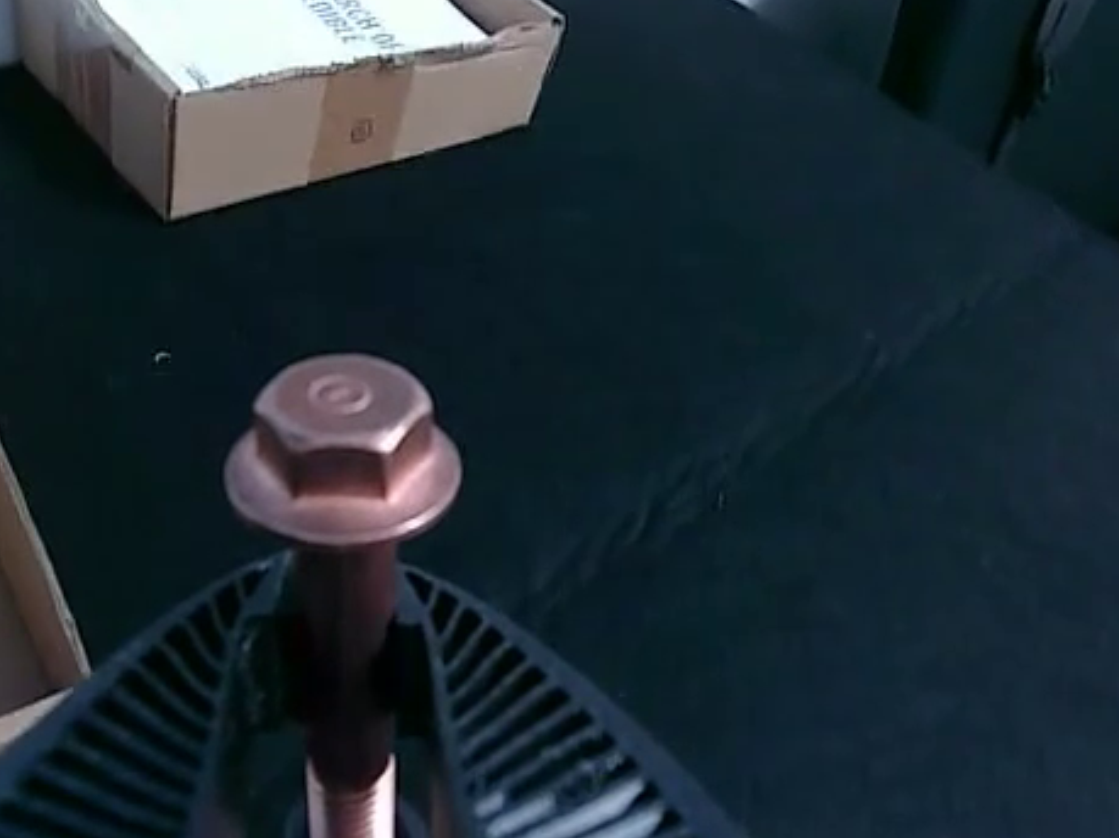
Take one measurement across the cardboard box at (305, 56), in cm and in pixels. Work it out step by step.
Actual span ≈ 20.1 cm
Edges: (45, 83), (559, 31)
Apparent span = √((559 - 45)² + (83 - 31)²) = 517 px
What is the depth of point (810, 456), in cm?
38.2
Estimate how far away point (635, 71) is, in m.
0.559
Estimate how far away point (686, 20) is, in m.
0.619
